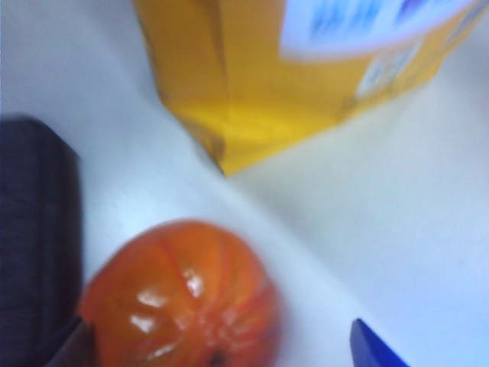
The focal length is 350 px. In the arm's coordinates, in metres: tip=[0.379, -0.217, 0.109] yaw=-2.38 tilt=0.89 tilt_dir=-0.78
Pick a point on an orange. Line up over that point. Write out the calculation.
Orange: at (179, 298)
Where the gripper would land: (223, 323)
Gap right in the picture ≈ -0.014 m
Gap up in the picture ≈ 0.007 m
Picture right, in the arm's axes = (cos(yaw), sin(yaw)) = (cos(-2.38), sin(-2.38)) = (-0.724, -0.690)
Picture up, in the arm's axes = (-sin(yaw), cos(yaw)) = (0.690, -0.724)
Move = gap right * picture right + gap up * picture up = -0.014 * (-0.724, -0.690) + 0.007 * (0.690, -0.724) = (0.015, 0.005) m
Goal = tip + move = (0.379, -0.217) + (0.015, 0.005) = (0.394, -0.212) m
Distance to move = sqrt(0.015^2 + 0.005^2) = 0.016 m
Lined up before the move (within 0.02 m)? 0.016 < 0.02, so yes
